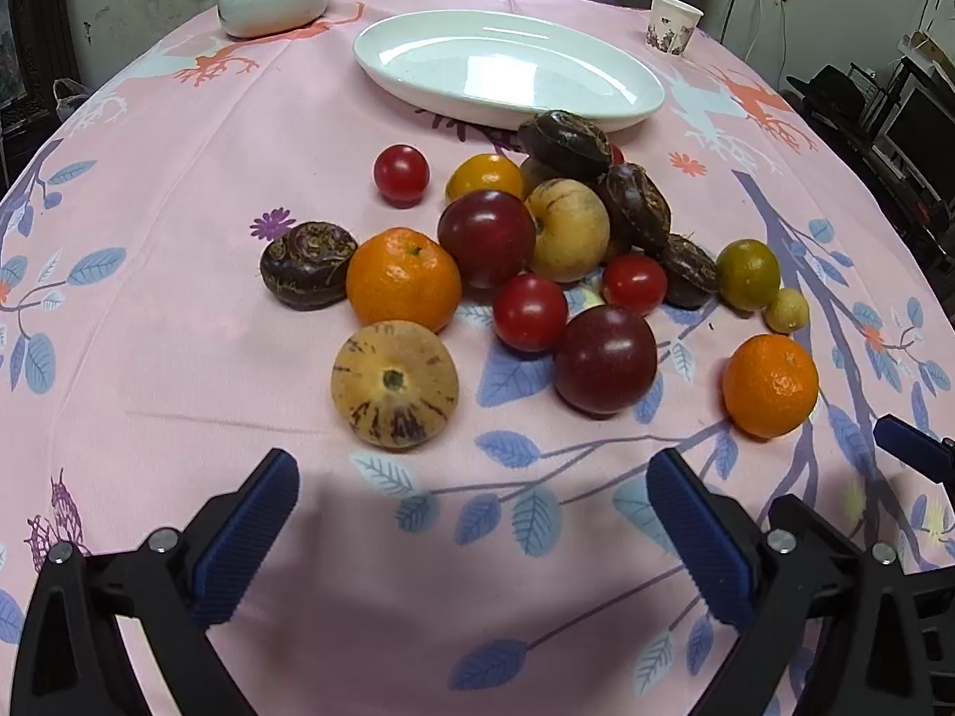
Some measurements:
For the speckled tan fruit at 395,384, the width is 40 mm.
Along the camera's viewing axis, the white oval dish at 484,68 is 320 mm out.
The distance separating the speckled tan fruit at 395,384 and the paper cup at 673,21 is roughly 560 mm.
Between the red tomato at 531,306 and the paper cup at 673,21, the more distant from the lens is the paper cup.
